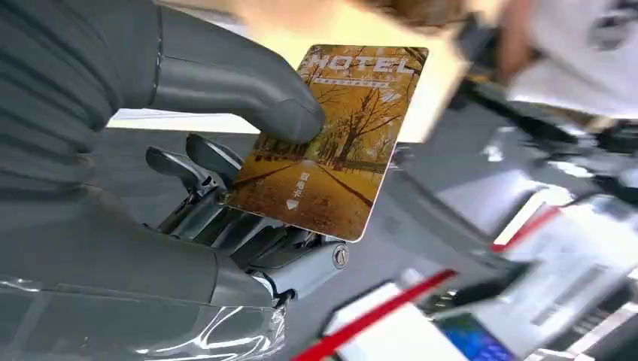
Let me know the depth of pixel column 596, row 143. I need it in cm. 153.2 cm
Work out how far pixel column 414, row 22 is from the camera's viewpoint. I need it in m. 0.243 m
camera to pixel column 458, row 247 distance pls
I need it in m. 1.338 m
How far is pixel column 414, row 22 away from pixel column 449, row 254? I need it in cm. 126.4 cm
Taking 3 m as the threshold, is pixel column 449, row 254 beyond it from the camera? nope
